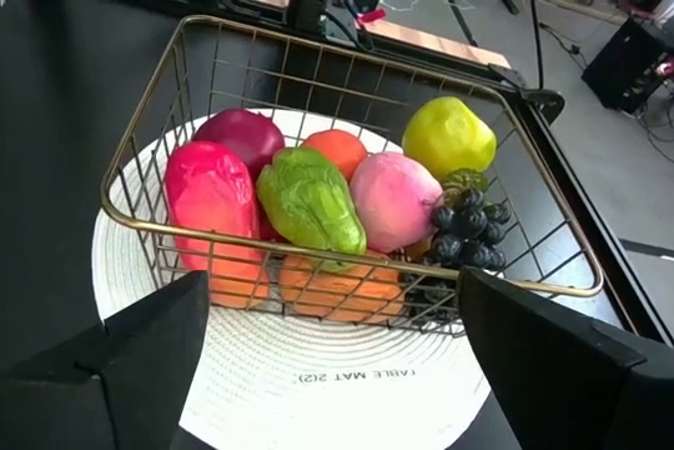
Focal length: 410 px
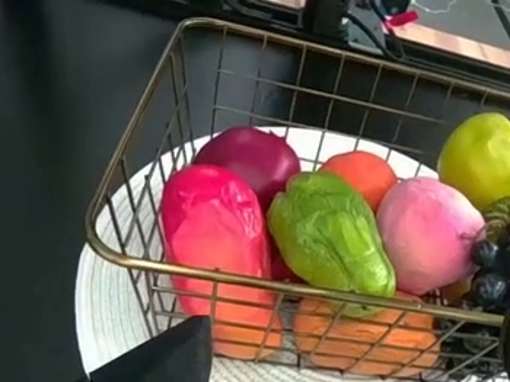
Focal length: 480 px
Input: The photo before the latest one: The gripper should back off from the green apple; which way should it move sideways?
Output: left
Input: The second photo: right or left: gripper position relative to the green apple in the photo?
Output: left
